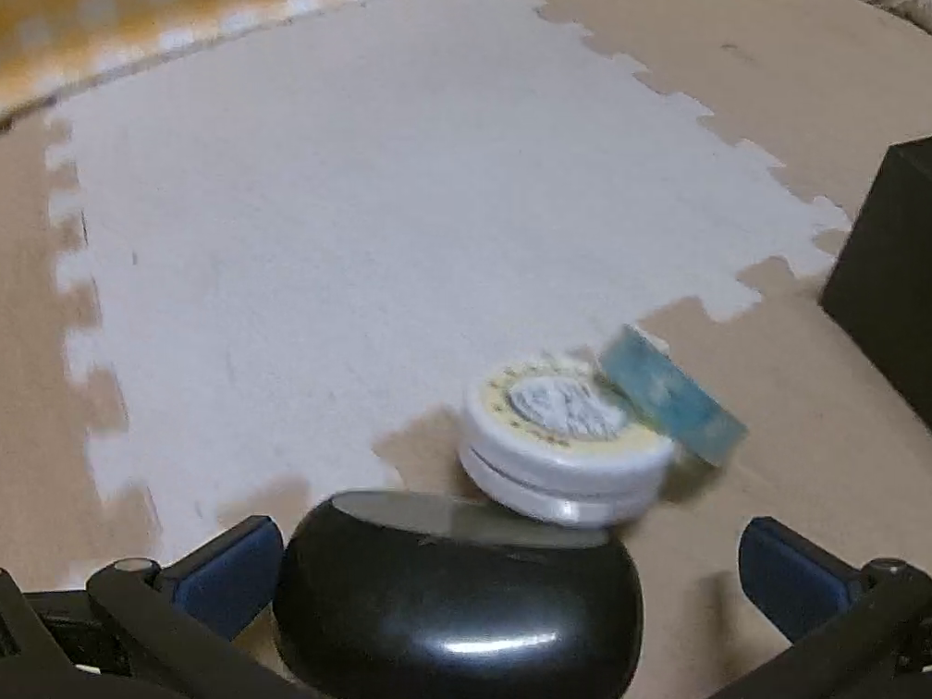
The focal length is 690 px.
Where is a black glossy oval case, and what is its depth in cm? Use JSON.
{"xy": [458, 597], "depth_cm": 11.8}
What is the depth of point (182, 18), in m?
0.329
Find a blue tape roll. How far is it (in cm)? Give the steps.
Position in the image: (666, 395)
Edges: (610, 340), (728, 457)
Size in the image = √((728 - 610)² + (457 - 340)²) = 166 px
Actual size ≈ 4.5 cm
Distance = focal length · actual size / size in the image = 690 · 4.5 / 166 = 18.7 cm
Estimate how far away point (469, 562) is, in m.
0.123
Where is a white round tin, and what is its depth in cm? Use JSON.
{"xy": [568, 432], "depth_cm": 14.8}
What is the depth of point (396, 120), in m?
0.292
